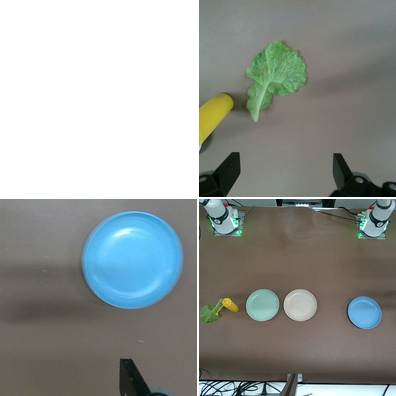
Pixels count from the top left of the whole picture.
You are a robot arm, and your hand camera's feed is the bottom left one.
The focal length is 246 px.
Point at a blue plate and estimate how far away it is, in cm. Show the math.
Position in the image: (133, 259)
Opposite edges: (82, 259), (182, 259)
Apparent size = 182 - 82 = 100 px
Real size ≈ 20.4 cm
Depth = focal length × real size / apparent size = 246 × 20.4 / 100 = 50.2 cm
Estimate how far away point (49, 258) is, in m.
0.519
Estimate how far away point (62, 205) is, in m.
0.499
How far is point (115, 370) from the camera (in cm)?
56.8
